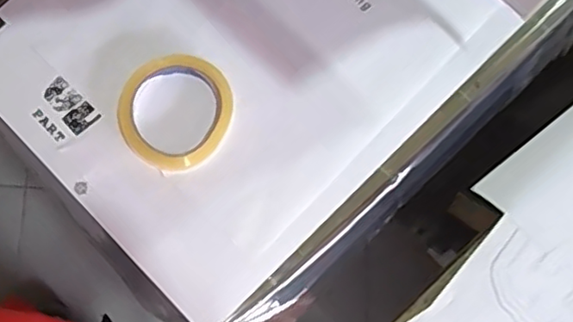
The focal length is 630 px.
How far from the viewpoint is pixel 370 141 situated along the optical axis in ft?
1.829

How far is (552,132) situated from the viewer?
1.937 ft

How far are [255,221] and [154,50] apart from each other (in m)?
0.177

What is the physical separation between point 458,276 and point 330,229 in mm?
109

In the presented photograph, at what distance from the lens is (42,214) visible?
135.5cm

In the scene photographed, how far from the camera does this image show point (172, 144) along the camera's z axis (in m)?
0.528

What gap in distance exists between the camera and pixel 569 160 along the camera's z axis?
1.898 feet

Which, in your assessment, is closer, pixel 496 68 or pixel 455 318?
pixel 455 318

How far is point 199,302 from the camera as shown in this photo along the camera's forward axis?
1.646ft

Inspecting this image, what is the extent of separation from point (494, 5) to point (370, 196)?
210mm

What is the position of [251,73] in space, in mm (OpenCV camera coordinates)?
(-35, -78, 564)

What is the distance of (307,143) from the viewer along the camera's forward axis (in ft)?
1.810

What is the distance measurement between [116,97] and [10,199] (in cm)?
97.8

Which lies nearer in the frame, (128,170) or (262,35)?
(128,170)

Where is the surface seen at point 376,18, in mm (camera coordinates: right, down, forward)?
(76, -128, 590)

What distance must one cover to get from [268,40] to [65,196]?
0.946 m

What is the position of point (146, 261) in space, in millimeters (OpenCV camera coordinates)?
(-118, 84, 507)

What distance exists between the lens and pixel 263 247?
0.520m

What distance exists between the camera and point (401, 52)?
0.582 metres

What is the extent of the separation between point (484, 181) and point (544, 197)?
0.152 feet
